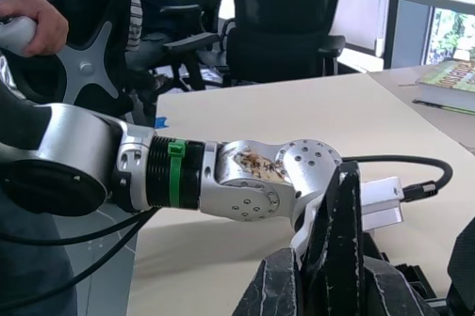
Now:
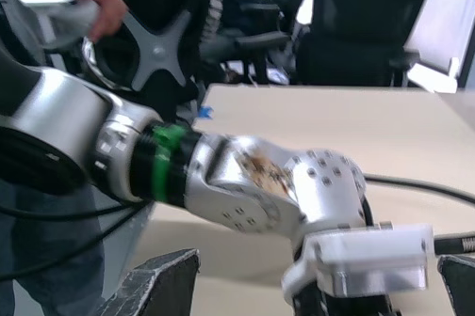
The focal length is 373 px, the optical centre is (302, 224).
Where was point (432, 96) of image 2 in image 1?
[366, 77]
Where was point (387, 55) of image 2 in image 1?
[315, 43]
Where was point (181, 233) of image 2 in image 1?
[176, 233]
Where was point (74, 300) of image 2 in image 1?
out of view
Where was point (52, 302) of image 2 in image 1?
out of view
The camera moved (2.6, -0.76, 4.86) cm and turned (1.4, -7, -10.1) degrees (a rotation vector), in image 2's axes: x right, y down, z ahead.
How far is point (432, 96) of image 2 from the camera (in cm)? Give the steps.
Same point in image 1: (366, 77)
Lens distortion: small
With the camera's turn undone = (366, 77) rotated by (-1.4, 7, 10.1) degrees = (438, 101)
Disparity in x = 438 − 432 = 6 px, too small to triangulate
Depth ≈ 62.1 cm
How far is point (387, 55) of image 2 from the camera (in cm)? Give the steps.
Same point in image 1: (315, 43)
Lens distortion: small
With the camera's turn undone = (315, 43) rotated by (-1.4, 7, 10.1) degrees = (392, 60)
Disparity in x = 392 − 387 = 5 px, too small to triangulate
Depth ≈ 131.3 cm
